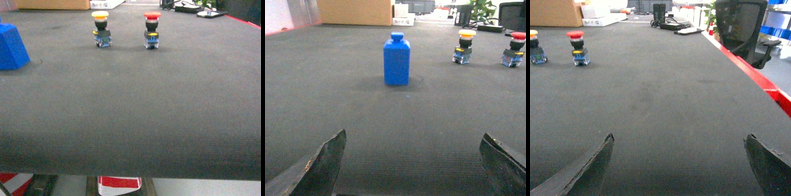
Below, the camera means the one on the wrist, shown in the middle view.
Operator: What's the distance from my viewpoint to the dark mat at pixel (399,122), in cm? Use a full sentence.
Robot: The camera sees the dark mat at pixel (399,122) at a depth of 22.4cm.
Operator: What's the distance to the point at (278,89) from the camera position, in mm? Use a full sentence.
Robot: The distance from the camera to the point at (278,89) is 300mm.
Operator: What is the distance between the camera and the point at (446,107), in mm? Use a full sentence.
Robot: The camera is separated from the point at (446,107) by 253mm.
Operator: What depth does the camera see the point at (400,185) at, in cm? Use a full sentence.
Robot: The point at (400,185) has a depth from the camera of 16.9cm.
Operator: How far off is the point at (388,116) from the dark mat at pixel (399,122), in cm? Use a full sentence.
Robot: The Euclidean distance from the dark mat at pixel (399,122) to the point at (388,116) measures 1.9cm.
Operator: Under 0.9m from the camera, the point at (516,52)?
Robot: yes
